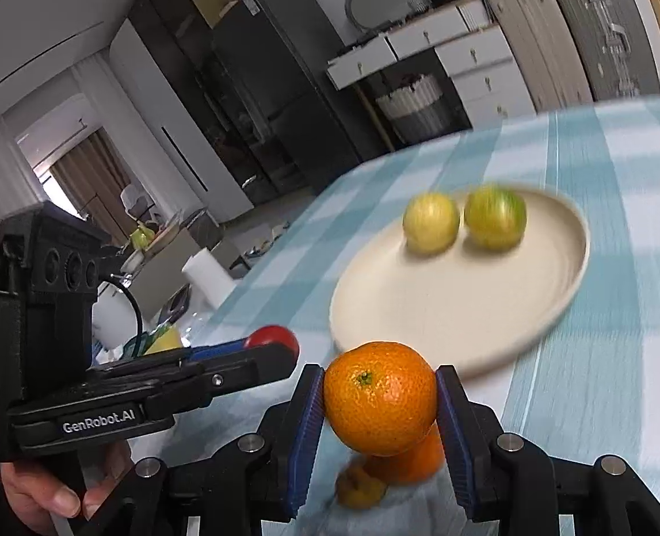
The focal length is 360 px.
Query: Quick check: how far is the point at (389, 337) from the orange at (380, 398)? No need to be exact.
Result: Looks like 6 inches.
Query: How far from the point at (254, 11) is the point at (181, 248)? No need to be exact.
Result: ~60 inches
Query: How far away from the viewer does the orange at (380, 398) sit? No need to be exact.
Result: It's 4 inches away.
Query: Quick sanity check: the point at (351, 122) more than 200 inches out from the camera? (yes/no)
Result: no
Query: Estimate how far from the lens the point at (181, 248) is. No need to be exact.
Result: Approximately 50 inches.
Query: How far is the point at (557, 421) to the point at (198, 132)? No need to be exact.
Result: Around 128 inches.
